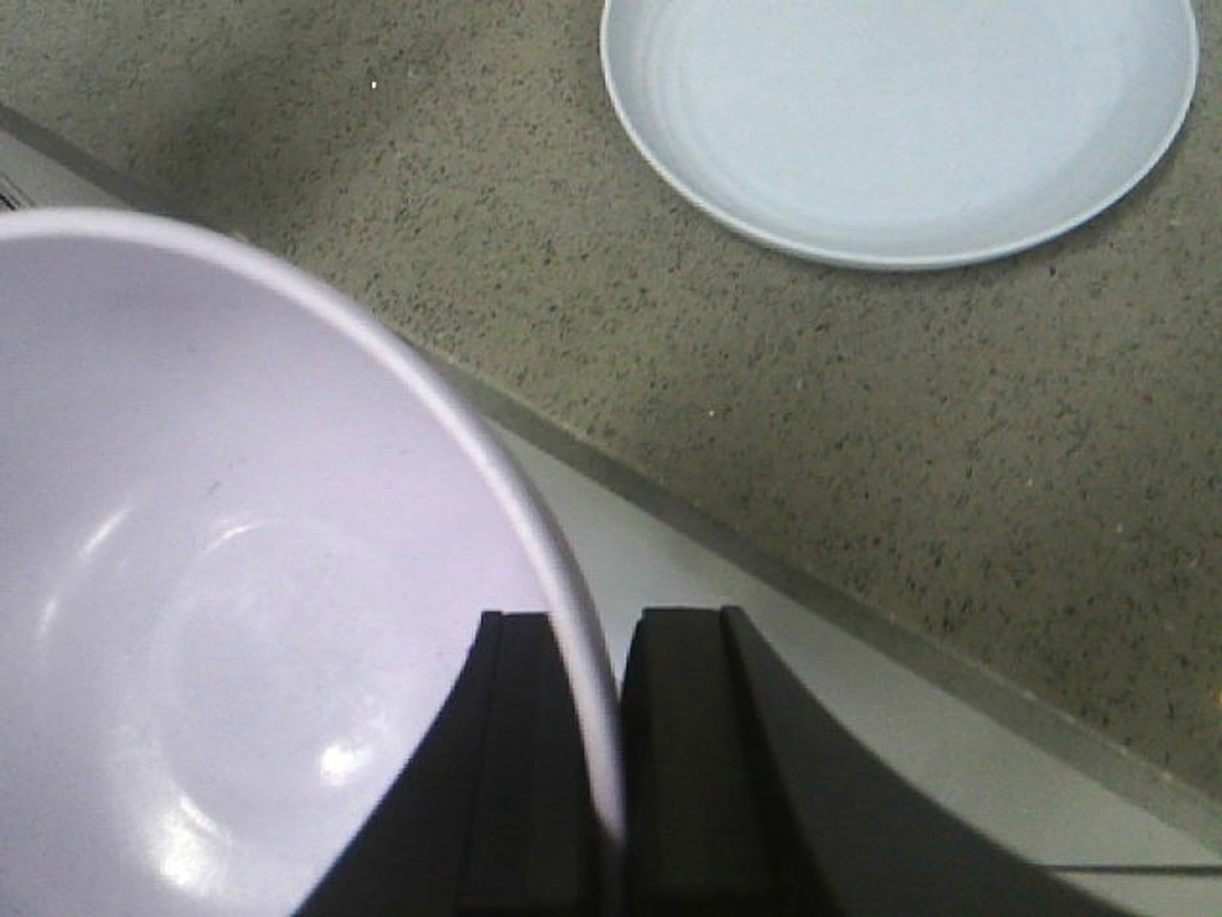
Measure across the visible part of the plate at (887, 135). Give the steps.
Real size: about 20.2 cm
Edge pixels: (627, 135), (1177, 135)
Size in pixels = 1177 - 627 = 550 px
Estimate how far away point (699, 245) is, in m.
0.377
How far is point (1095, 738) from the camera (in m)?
0.293
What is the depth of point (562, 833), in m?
0.074
